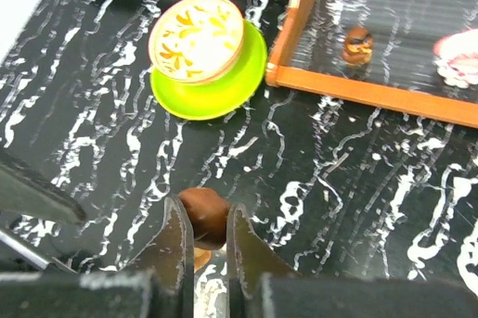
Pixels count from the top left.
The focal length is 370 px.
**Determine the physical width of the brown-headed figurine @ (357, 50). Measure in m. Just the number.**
0.029

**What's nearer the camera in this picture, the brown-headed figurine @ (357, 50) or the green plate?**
brown-headed figurine

